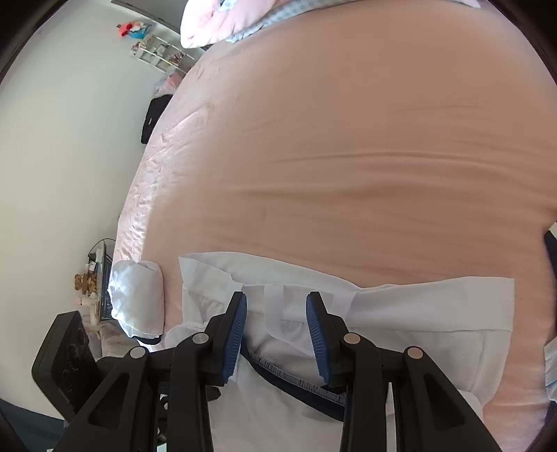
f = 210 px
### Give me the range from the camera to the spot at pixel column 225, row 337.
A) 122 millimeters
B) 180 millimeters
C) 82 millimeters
C) 82 millimeters

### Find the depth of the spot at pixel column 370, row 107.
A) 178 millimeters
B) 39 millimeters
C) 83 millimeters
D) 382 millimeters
A) 178 millimeters

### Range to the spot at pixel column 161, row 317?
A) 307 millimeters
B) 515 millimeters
A) 307 millimeters

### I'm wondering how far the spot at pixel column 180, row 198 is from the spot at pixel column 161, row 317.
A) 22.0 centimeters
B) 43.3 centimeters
A) 22.0 centimeters

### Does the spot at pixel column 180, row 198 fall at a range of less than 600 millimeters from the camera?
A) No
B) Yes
B) Yes

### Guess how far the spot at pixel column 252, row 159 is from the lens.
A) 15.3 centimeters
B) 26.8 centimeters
B) 26.8 centimeters

